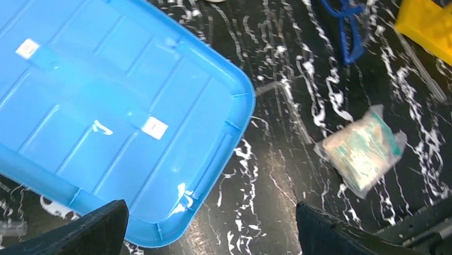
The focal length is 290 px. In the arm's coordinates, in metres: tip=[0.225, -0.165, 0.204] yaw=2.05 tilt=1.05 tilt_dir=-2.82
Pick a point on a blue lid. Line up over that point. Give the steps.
Blue lid: pixel (103, 104)
Going straight down, the gripper lands at: (165, 211)
Offset right in the image ~ -0.073 m
Offset up in the image ~ 0.113 m
Image right, in the arm's axes = (cos(yaw), sin(yaw)) = (cos(2.05), sin(2.05)) = (-0.461, 0.887)
Image up, in the arm's axes = (-sin(yaw), cos(yaw)) = (-0.887, -0.461)
Move = offset right * image right + offset up * image up = -0.073 * (-0.461, 0.887) + 0.113 * (-0.887, -0.461) = (-0.067, -0.117) m
Goal = tip + move = (0.225, -0.165) + (-0.067, -0.117) = (0.158, -0.282) m
Length of the move = sqrt((-0.067)**2 + (-0.117)**2) = 0.135 m
Lined up before moving (within 0.02 m)? 0.135 >= 0.02, so no
